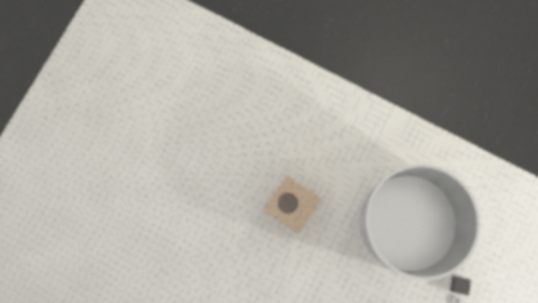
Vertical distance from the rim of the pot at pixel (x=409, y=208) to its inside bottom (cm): 11 cm
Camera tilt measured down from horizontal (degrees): 83°
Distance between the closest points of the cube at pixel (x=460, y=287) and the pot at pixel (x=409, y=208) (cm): 2 cm
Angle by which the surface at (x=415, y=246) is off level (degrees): 0°
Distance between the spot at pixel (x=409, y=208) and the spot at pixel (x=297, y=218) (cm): 18 cm
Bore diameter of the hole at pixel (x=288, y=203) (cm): 3 cm
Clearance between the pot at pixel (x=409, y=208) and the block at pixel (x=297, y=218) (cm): 6 cm
